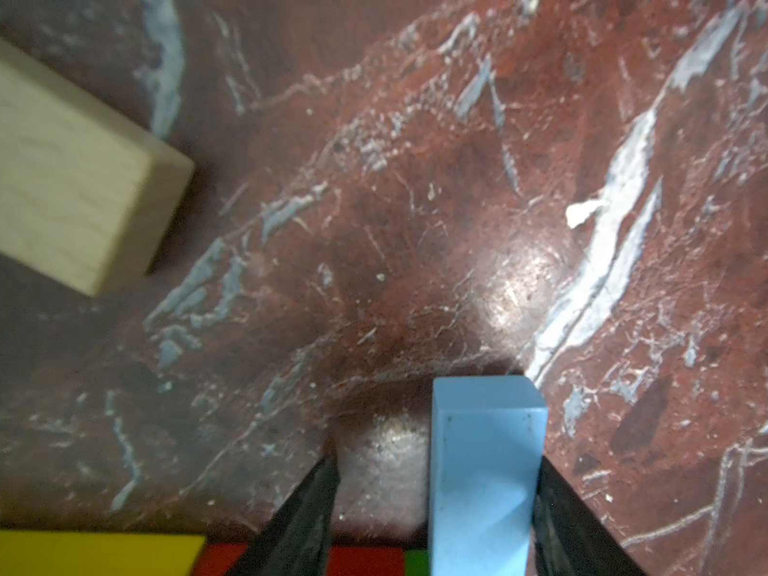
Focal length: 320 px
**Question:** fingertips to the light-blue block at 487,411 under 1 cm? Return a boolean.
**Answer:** False

